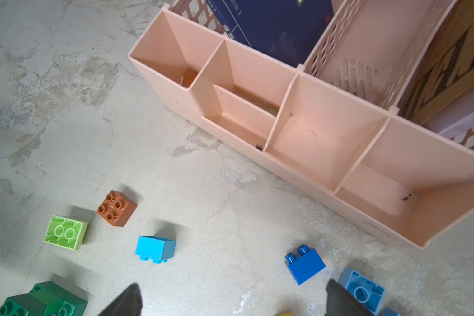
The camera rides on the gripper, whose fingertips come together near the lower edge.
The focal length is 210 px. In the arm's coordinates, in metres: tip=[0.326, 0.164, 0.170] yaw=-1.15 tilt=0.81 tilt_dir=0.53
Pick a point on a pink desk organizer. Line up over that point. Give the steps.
Pink desk organizer: pixel (326, 142)
Where the gripper would land: (248, 277)
Error right in the picture ≈ 0.088 m
Error up in the picture ≈ 0.130 m
Picture right, in the arm's axes = (cos(yaw), sin(yaw)) = (cos(-1.15), sin(-1.15)) = (0.408, -0.913)
Picture up, in the arm's axes = (-sin(yaw), cos(yaw)) = (0.913, 0.408)
Move = error right × picture right + error up × picture up = 0.088 × (0.408, -0.913) + 0.130 × (0.913, 0.408) = (0.155, -0.027) m
Goal = tip + move = (0.326, 0.164) + (0.155, -0.027) = (0.481, 0.137) m
Length of the move = √(0.155² + (-0.027)²) = 0.157 m
Lined up already (within 0.02 m)? 0.157 ≥ 0.02, so no
